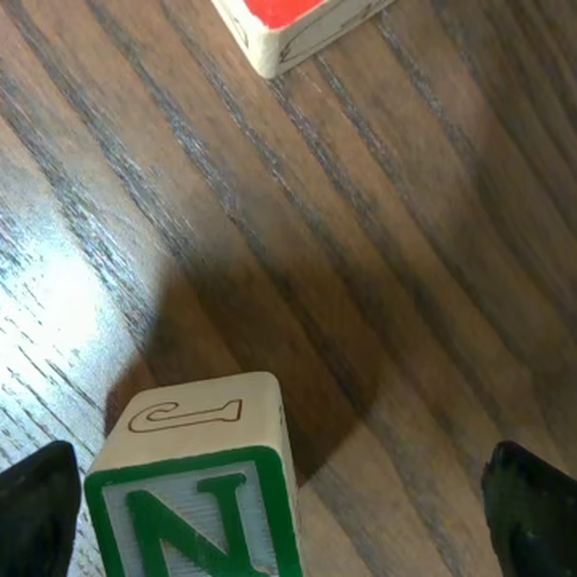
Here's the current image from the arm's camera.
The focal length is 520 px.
Operator: Euclidean distance, fingertips → the pale-sided cube at pixel <189, 481>?
Robot: 2.4 centimeters
